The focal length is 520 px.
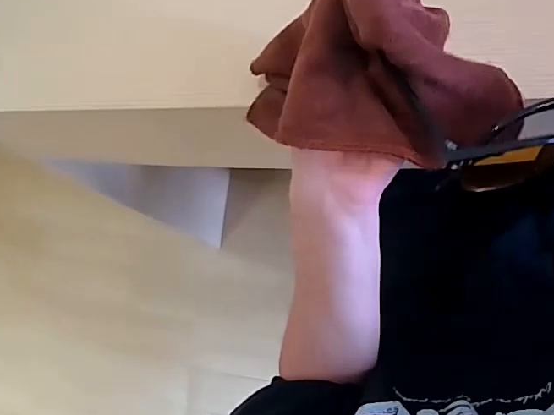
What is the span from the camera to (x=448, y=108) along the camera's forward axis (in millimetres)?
239

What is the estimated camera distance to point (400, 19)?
222 mm

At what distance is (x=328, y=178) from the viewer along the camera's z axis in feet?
0.941

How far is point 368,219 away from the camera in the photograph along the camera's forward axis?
30.6 cm

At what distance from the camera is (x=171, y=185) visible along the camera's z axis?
2.895 ft

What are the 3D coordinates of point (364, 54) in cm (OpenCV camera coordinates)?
(4.7, -8.2, 27.0)

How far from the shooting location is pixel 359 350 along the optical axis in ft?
1.210

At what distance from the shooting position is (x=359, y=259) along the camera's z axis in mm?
321

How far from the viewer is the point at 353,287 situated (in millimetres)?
333

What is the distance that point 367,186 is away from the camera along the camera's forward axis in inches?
11.35
